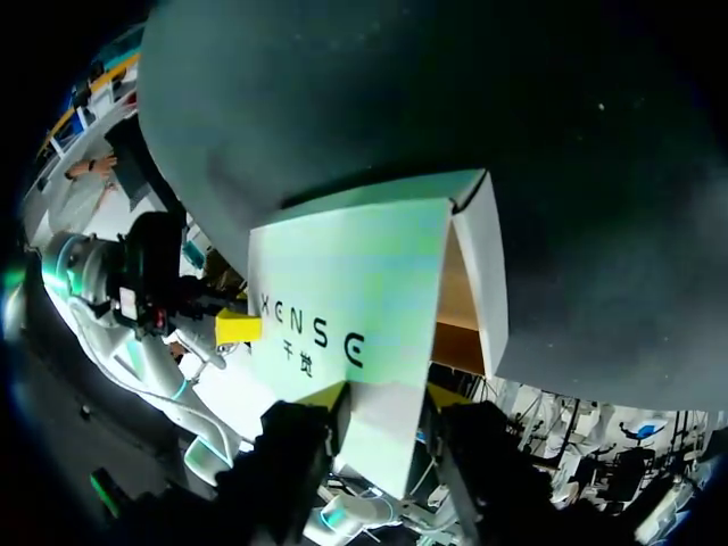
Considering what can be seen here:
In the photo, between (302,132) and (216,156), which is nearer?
(302,132)

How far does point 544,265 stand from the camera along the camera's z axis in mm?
108

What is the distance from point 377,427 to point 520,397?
2626 millimetres

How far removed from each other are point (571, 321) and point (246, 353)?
3.45 metres

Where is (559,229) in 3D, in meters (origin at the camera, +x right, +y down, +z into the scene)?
(0.085, -0.030, 0.087)

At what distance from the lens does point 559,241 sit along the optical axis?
3.63 inches

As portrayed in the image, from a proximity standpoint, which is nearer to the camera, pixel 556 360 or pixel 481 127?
pixel 481 127

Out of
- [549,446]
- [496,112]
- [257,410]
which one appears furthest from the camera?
[257,410]

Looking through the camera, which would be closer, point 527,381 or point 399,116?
point 399,116

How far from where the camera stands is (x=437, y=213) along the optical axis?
0.08 meters

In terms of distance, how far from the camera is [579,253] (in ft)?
0.29

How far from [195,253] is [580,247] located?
2.83m

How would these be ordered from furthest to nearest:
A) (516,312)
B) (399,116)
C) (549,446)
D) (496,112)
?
1. (549,446)
2. (516,312)
3. (399,116)
4. (496,112)

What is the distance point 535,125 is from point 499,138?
0.057 ft

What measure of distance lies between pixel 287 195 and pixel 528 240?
0.620ft

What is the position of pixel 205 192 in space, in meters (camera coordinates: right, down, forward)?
(-0.299, -0.168, 0.300)

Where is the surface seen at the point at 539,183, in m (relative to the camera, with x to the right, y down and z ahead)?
(0.069, -0.046, 0.078)

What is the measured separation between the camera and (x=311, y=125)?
11.6 cm

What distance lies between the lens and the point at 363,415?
0.11 meters

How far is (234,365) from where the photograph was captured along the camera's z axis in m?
2.71

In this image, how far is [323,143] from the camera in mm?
124

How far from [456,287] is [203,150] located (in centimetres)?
33.1

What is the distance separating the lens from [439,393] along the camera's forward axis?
0.316 ft
